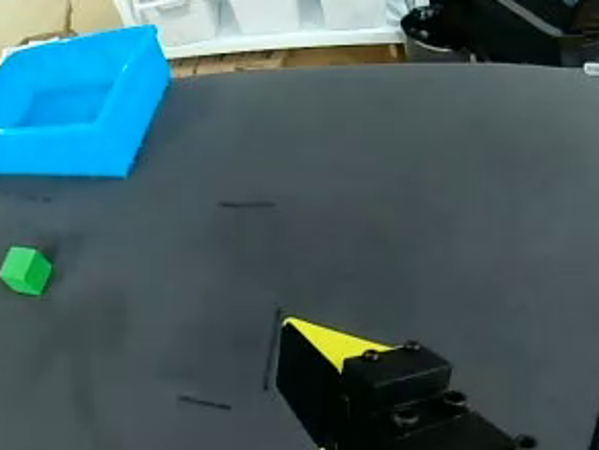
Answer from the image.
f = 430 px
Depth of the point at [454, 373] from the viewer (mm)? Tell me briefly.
Close to 256 millimeters.
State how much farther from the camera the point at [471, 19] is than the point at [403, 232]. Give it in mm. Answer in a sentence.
The gap is 635 millimeters.
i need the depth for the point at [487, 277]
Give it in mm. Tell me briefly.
Depth: 291 millimeters.
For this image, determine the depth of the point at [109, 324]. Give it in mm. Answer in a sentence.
The depth is 296 millimeters.
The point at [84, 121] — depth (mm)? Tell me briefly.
Somewhere near 441 millimeters.
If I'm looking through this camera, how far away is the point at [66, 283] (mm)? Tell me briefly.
Depth: 319 millimeters.
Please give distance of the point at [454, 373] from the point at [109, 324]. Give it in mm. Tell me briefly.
Estimated: 247 millimeters.
